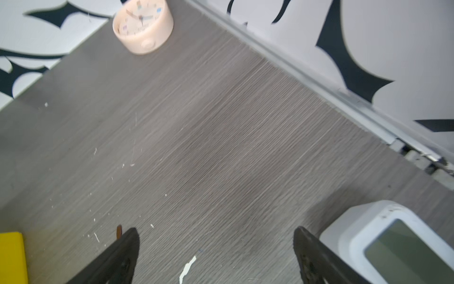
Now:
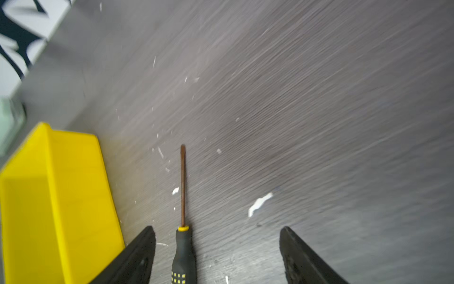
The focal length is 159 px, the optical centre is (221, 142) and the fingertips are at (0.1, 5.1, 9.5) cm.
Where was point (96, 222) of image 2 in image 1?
out of view
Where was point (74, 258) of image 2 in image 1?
out of view
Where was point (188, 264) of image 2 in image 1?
out of view
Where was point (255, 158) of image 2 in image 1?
[181, 226]
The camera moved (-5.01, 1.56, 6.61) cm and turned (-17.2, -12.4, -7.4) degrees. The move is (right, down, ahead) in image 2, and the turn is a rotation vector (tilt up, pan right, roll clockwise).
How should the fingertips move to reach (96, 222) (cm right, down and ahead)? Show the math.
Same point in image 1: out of view, so can't triangulate
Depth by eye: about 23.2 cm
Right of the camera: about -18.3 cm
Down from the camera: about 10.8 cm
From the fingertips = (right, down, depth) - fingertips = (-18.3, 10.8, 23.2) - (0.1, 5.1, 9.5) = (-18.4, 5.7, 13.7) cm
Between the fingers? no
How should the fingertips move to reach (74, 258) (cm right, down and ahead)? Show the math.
Same point in image 1: out of view, so can't triangulate
Depth by eye: about 19.2 cm
Right of the camera: about -17.8 cm
Down from the camera: about 13.1 cm
From the fingertips = (right, down, depth) - fingertips = (-17.8, 13.1, 19.2) - (0.1, 5.1, 9.5) = (-17.9, 8.0, 9.7) cm
Between the fingers? no
